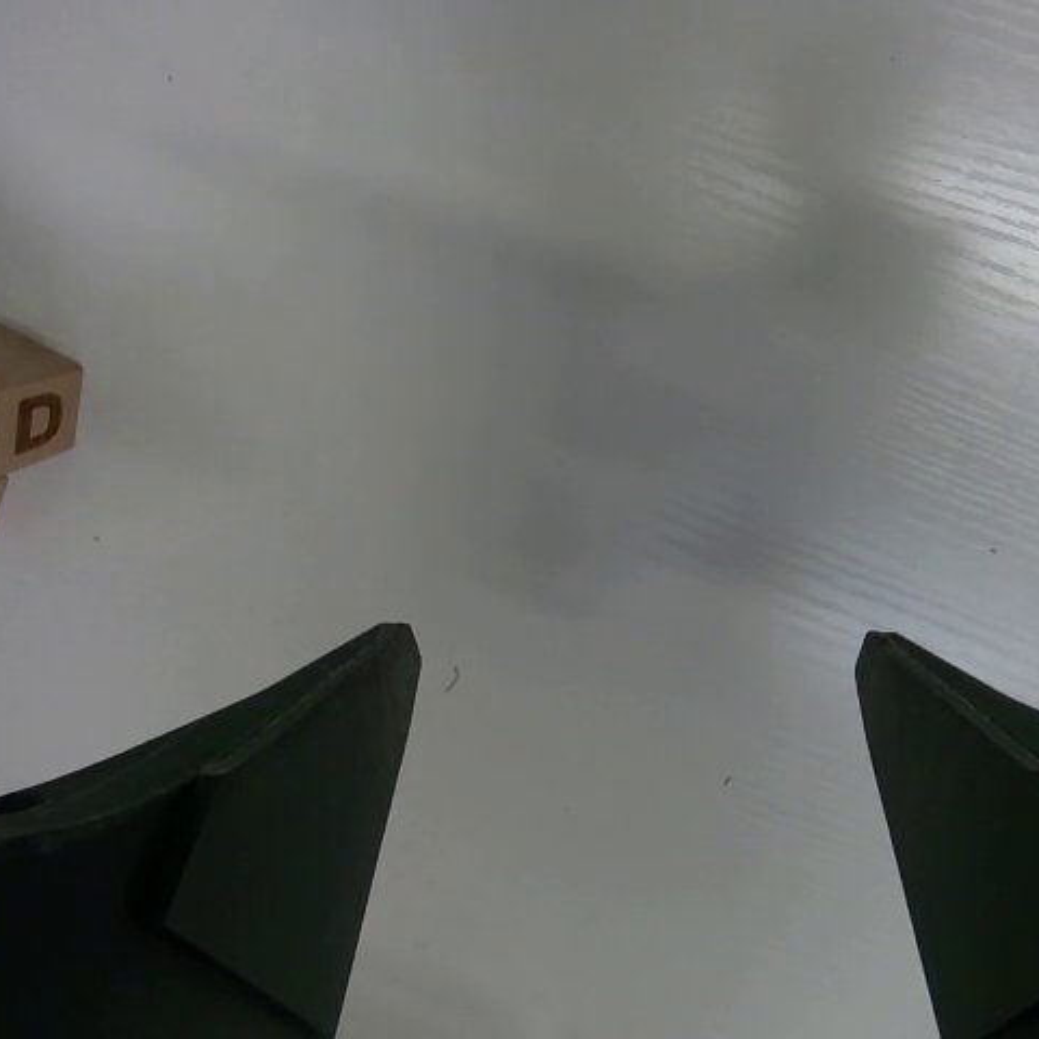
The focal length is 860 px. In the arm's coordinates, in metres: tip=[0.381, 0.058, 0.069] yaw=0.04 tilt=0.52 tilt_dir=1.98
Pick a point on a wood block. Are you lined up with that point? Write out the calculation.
Wood block: at (35, 379)
Going straight down, the gripper lands at: (697, 495)
Error right in the image ≈ -0.186 m
Error up in the image ≈ 0.026 m
Image right, in the arm's axes = (cos(yaw), sin(yaw)) = (cos(0.04), sin(0.04)) = (0.999, 0.040)
Image up, in the arm's axes = (-sin(yaw), cos(yaw)) = (-0.040, 0.999)
Move = error right × image right + error up × image up = -0.186 × (0.999, 0.040) + 0.026 × (-0.040, 0.999) = (-0.187, 0.019) m
Target = tip + move = (0.381, 0.058) + (-0.187, 0.019) = (0.194, 0.077) m
Distance to move = √((-0.187)² + 0.019²) = 0.188 m
Lined up (within 0.02 m)? 0.188 ≥ 0.02, so no
